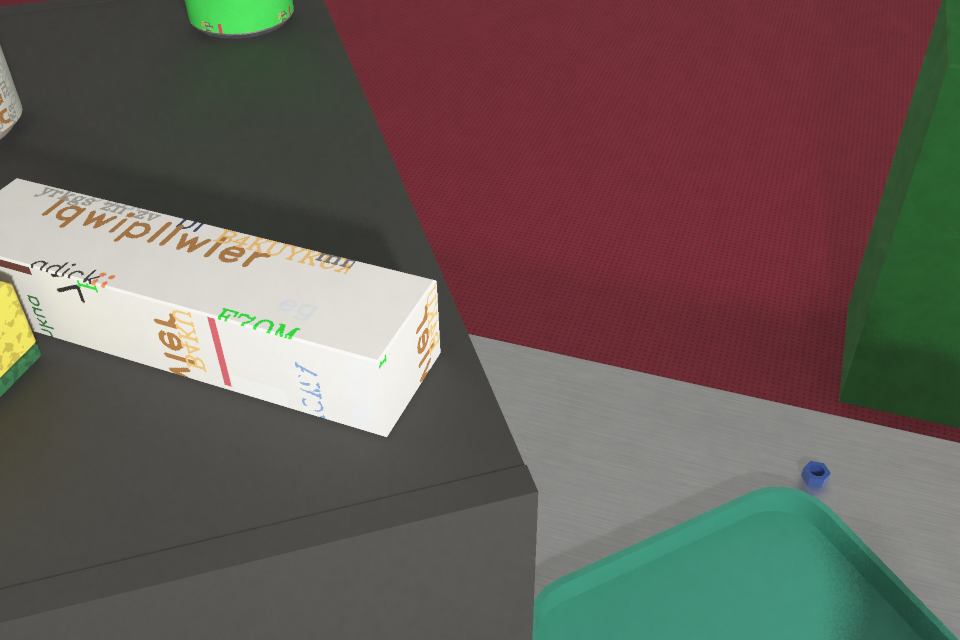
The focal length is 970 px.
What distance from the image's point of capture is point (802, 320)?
219.1 centimetres

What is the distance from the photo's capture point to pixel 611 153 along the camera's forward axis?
2.746m

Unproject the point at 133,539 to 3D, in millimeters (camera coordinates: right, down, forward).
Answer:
(-113, 71, 315)

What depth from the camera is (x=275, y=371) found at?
0.348 meters

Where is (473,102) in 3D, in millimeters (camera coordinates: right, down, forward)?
(-20, -670, 2983)

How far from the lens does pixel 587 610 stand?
2.369 ft

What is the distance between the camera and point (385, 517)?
320 mm

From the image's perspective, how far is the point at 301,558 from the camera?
314mm

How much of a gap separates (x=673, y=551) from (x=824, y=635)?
123mm

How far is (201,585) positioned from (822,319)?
2075mm

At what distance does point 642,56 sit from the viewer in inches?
126.23

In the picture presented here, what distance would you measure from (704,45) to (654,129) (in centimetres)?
60.6

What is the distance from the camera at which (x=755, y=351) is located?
6.940 ft

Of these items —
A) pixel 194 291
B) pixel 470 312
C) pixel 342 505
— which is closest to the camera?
pixel 342 505

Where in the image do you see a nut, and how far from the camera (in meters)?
[818,470], 0.819 meters

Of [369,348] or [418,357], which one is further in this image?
[418,357]

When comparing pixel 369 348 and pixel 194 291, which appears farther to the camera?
pixel 194 291

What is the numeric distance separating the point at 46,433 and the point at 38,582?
2.61 inches
